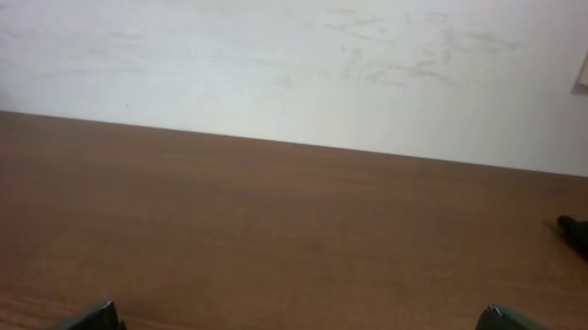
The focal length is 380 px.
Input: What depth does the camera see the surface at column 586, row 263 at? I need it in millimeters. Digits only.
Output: 401
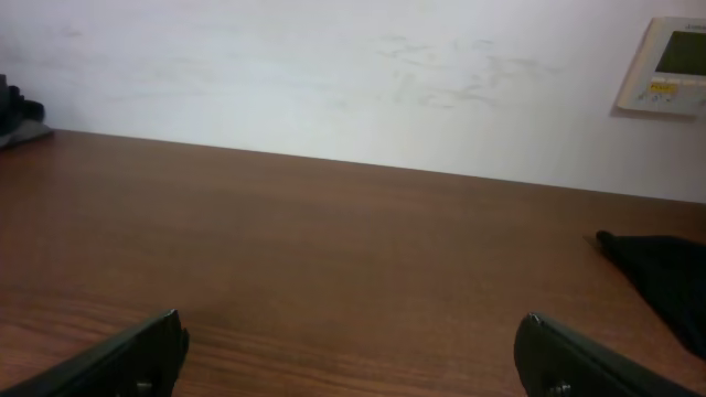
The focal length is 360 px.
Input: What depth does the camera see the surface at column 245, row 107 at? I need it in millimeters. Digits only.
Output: 609
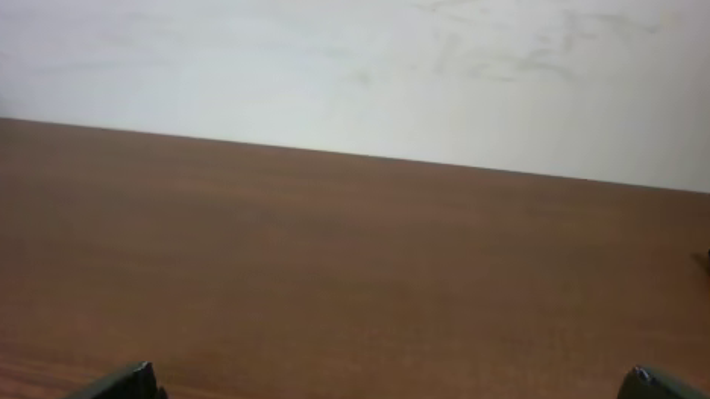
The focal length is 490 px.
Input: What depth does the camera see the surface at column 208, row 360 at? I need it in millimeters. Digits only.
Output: 326
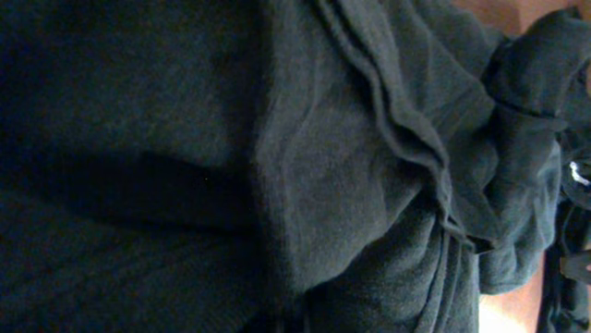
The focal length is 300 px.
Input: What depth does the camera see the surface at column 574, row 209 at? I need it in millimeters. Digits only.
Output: 466
